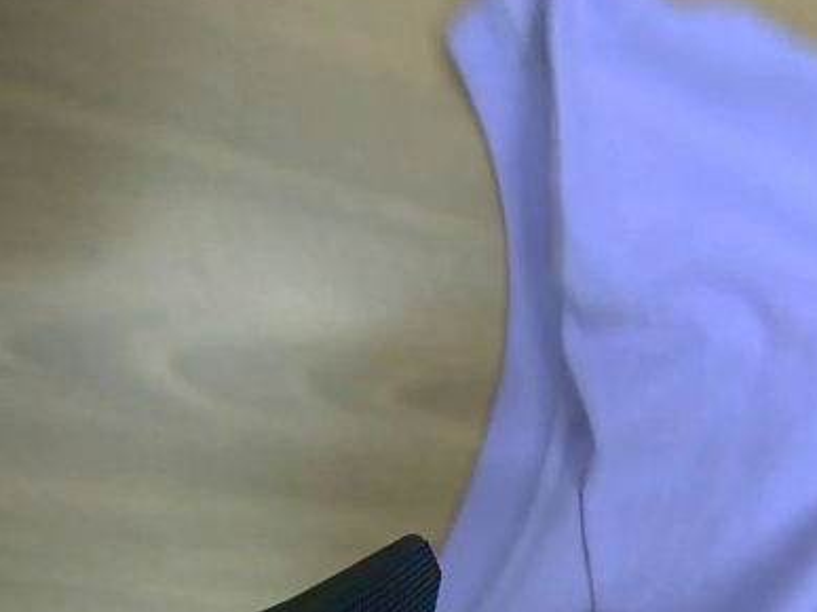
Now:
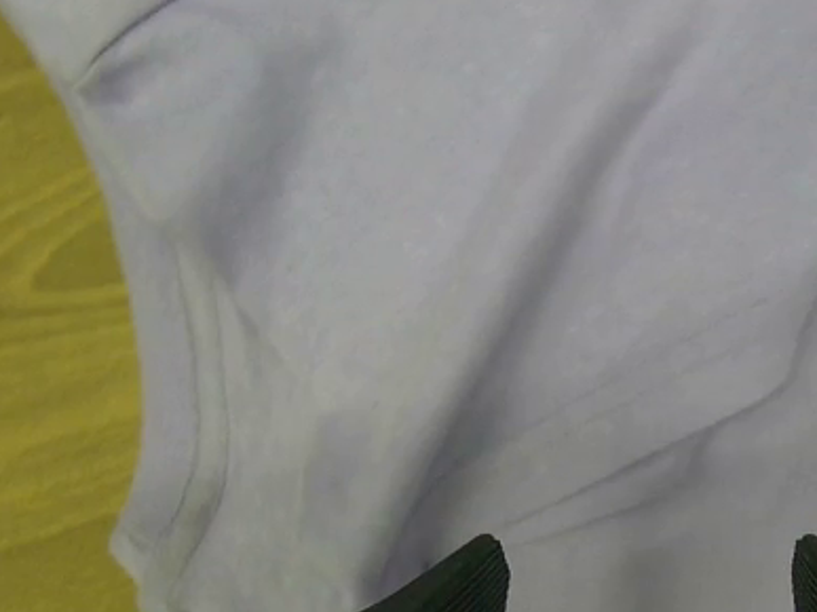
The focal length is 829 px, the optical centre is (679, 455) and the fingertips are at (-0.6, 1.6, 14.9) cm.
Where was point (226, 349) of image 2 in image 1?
[549, 530]
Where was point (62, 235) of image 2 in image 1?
[450, 376]
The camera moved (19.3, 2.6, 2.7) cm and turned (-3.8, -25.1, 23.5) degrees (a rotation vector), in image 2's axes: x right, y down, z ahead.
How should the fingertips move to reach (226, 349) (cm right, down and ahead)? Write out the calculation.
Same point in image 1: (549, 530)
Lens distortion: small
With the camera's turn undone = (549, 530) rotated by (3.8, 25.1, -23.5) degrees = (940, 448)
Parallax in x = 940 − 226 = 714 px
Pixels from centre = 940 − 679 = 261 px
Depth = (focal length × move right − pixels from centre × move ahead) / parallax = (829 × 19.3 − 261 × 2.7) / 714 = (15999.7 − 704.7) / 714 = 15295 / 714 = 21.4 cm
Right of the camera = (x − centre x) × depth / focal length = (226 − 679) × 21.4 / 829 = -11.7 cm
Down from the camera = (y − centre y) × depth / focal length = (349 − 455) × 21.4 / 829 = -2.7 cm
Offset = (right, down, depth) − fingertips = (-11.7, -2.7, 21.4) − (-0.6, 1.6, 14.9) = (-11.1, -4.3, 6.5) cm
Is that point where the fingertips would close? no
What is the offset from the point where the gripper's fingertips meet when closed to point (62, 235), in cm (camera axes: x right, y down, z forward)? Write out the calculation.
Same point in image 1: (450, 376)
Lens distortion: small
With the camera's turn undone = (450, 376) rotated by (3.8, 25.1, -23.5) degrees = (786, 346)
Parallax in x = 786 − 62 = 724 px
Pixels from centre = 786 − 679 = 107 px
Depth = (focal length × move right − pixels from centre × move ahead) / parallax = (829 × 19.3 − 107 × 2.7) / 724 = (15999.7 − 288.9) / 724 = 15710.8 / 724 = 21.7 cm
Right of the camera ≈ -16.4 cm
Down from the camera ≈ -5.8 cm
Offset = (right, down, depth) − fingertips = (-16.4, -5.8, 21.7) − (-0.6, 1.6, 14.9) = (-15.8, -7.4, 6.8) cm
Is that point where the fingertips would close? no
